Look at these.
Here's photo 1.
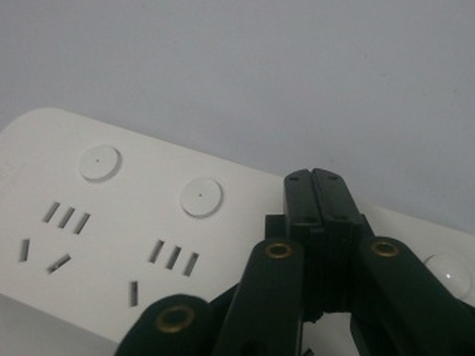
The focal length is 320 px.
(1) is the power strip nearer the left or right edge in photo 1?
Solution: Left.
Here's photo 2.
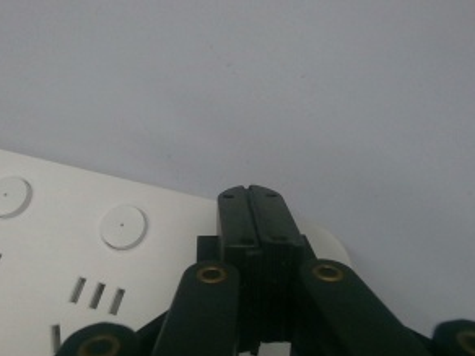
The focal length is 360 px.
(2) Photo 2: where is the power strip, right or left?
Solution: Left.
